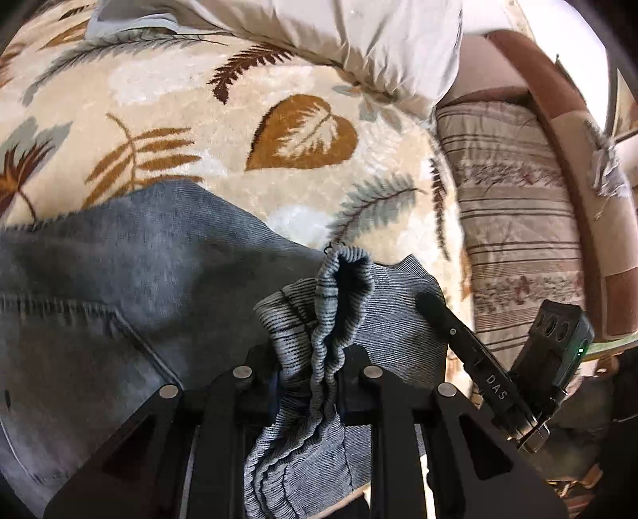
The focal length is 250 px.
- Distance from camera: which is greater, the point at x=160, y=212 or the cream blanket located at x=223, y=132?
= cream blanket located at x=223, y=132
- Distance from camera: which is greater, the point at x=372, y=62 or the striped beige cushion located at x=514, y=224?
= striped beige cushion located at x=514, y=224
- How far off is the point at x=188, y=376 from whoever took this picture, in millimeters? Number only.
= 115
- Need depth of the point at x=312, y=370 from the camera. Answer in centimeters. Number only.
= 8.5
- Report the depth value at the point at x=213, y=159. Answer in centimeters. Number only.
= 17.9
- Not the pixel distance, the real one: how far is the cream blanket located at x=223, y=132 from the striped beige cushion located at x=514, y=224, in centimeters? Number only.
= 53.0
